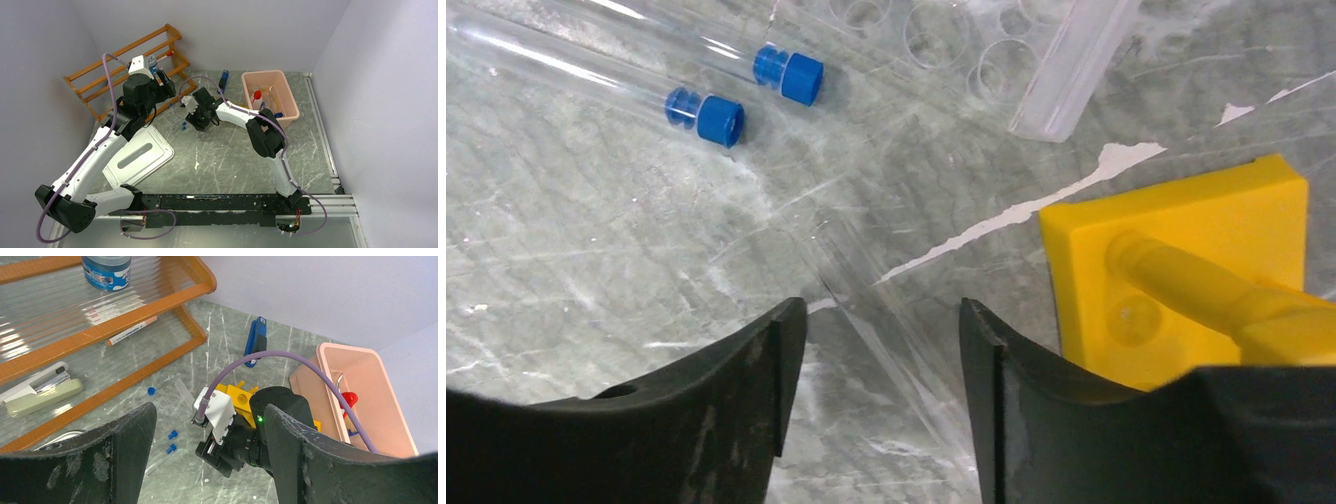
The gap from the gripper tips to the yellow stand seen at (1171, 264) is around 8.4 cm.
